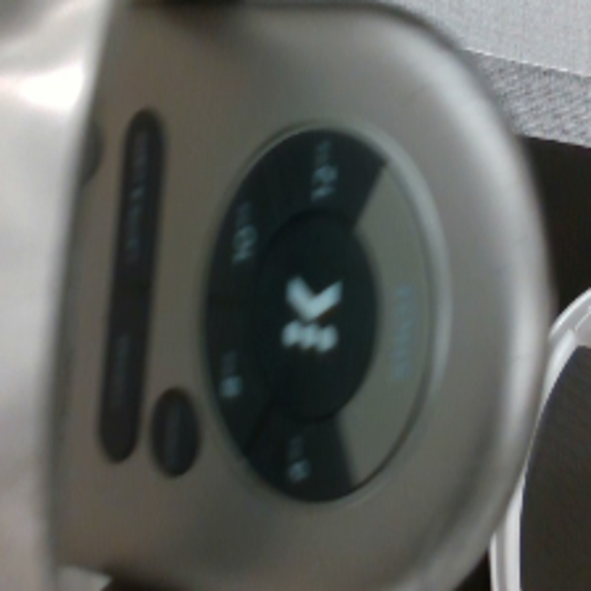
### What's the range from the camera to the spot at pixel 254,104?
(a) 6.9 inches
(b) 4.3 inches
(a)

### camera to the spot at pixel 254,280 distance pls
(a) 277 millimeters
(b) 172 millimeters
(b)

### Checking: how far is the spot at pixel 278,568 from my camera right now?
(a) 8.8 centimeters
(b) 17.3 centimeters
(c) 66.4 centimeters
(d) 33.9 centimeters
(b)

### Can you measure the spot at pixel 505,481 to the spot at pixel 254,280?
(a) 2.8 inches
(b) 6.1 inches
(a)

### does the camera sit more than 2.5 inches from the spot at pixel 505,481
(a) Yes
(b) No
(a)

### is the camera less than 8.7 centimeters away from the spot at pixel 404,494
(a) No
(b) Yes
(a)

